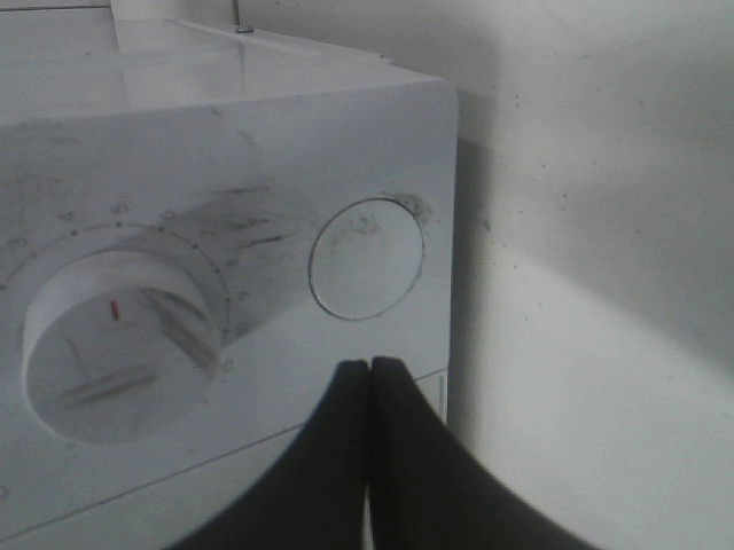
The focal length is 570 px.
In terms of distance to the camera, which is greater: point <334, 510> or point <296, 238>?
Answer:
Point <296, 238> is further.
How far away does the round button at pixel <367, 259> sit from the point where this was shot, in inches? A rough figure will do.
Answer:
About 6 inches from the camera.
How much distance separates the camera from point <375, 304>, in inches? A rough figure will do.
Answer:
That's 6 inches.
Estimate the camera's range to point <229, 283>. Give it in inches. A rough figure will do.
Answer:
5 inches from the camera.
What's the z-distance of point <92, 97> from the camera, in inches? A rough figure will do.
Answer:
5 inches or so.
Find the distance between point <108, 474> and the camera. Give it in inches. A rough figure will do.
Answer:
The depth is 5 inches.
